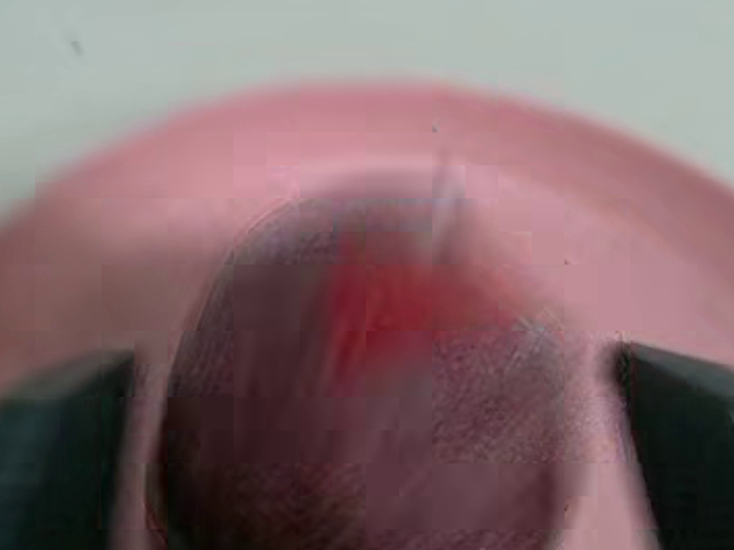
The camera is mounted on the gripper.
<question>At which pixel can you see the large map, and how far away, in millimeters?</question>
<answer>I don't see any large map in this image.</answer>
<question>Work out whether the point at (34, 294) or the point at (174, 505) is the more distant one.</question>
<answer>The point at (34, 294).</answer>
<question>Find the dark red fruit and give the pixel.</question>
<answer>(362, 505)</answer>
